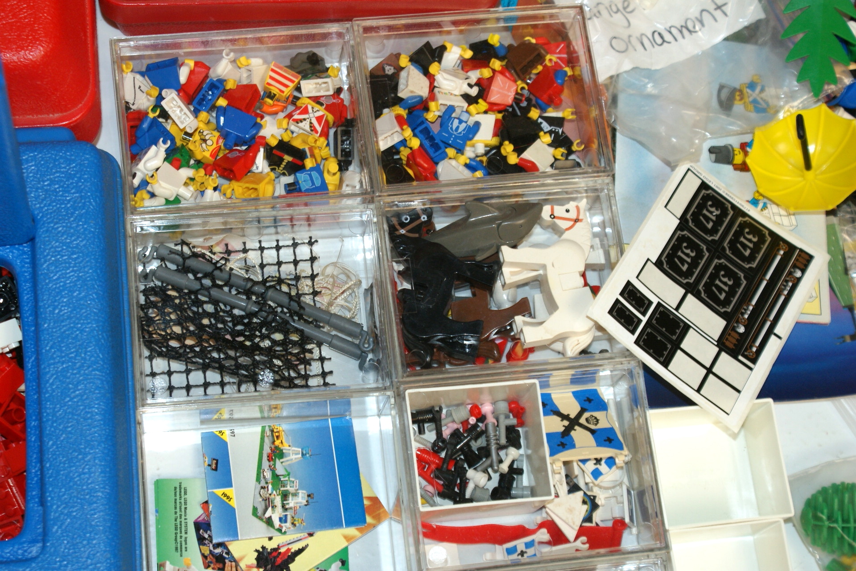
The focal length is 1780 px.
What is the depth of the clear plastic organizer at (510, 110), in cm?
85.2
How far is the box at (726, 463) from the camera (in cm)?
82.1
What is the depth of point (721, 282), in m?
0.824
